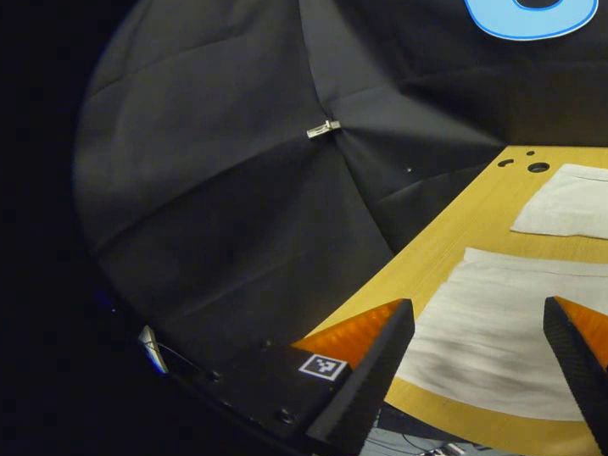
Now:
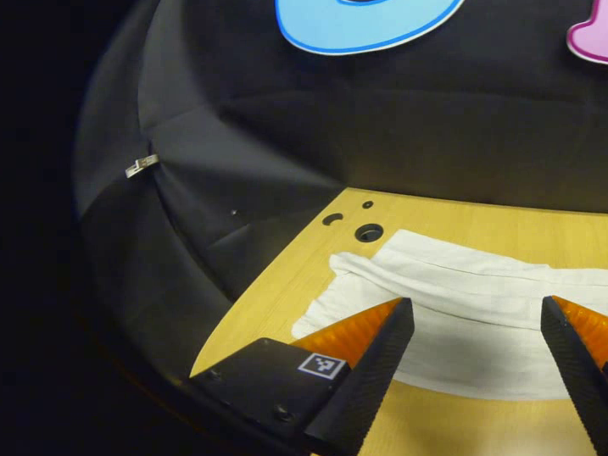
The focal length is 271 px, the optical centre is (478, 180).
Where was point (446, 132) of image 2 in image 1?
[596, 90]
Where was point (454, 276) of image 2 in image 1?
out of view
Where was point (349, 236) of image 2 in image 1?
[523, 171]
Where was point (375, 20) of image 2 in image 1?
[547, 19]
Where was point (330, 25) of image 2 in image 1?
[516, 21]
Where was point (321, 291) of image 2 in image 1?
[513, 201]
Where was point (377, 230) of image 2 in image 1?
[544, 165]
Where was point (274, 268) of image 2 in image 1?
[465, 194]
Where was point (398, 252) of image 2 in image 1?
[567, 174]
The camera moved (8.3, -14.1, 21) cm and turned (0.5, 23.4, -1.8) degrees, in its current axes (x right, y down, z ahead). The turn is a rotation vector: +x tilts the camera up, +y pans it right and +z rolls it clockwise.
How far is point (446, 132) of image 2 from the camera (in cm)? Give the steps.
Match in image 1: (596, 90)
Lens distortion: too large to triangulate
Depth ~ 39.6 cm
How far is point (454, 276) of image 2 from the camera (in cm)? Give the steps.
Match in image 1: out of view, so can't triangulate
Depth ~ 37.6 cm
